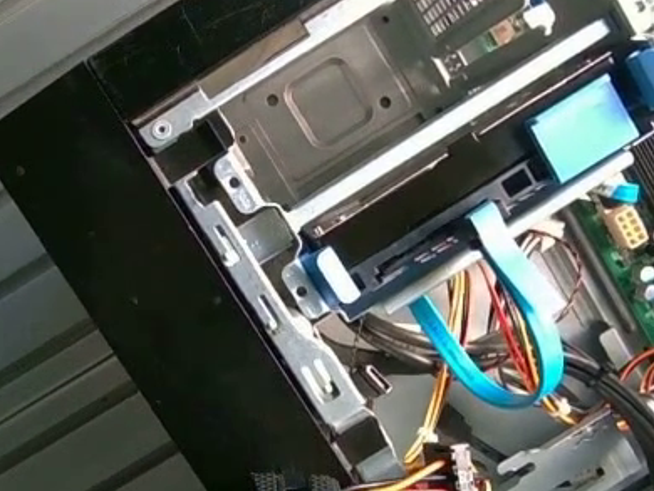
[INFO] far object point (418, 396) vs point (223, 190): Point (418, 396)
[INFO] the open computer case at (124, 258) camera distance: 16.6 cm
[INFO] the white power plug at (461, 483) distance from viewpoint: 17.5 cm
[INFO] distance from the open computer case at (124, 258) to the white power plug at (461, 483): 10.5 cm
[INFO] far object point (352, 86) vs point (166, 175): Point (352, 86)
